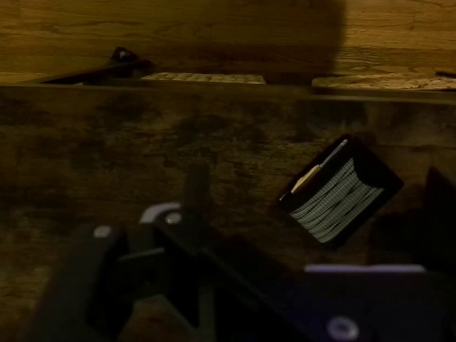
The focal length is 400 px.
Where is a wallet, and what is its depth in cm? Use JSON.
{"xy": [341, 194], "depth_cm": 43.4}
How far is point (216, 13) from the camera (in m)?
1.15
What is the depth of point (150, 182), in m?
0.46
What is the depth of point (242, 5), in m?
1.14
